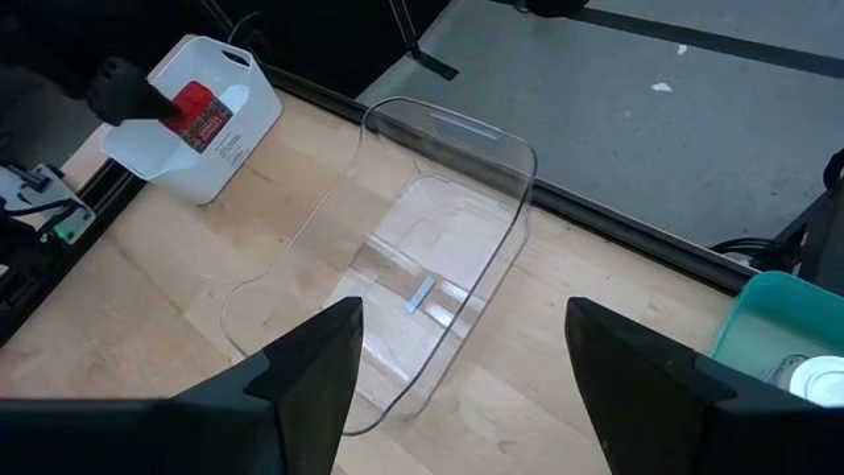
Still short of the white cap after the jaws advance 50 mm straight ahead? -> Yes
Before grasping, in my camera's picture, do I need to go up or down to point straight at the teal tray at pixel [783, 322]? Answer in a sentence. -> Pointing the TCP at the teal tray means moving it in the image down.
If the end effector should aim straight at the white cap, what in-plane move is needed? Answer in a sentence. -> For a straight-on approach to the white cap, shift the end effector 192 mm right and 92 mm down.
